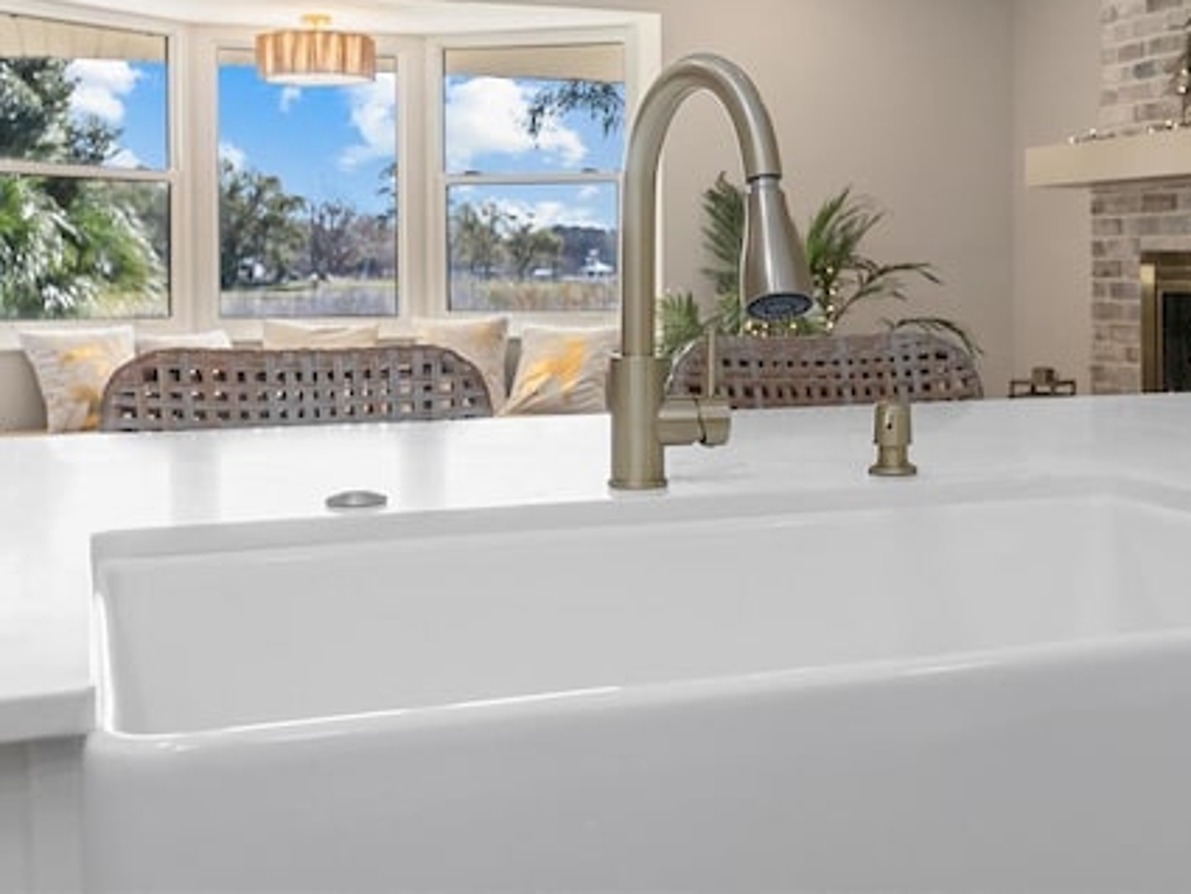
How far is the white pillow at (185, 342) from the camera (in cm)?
635.9
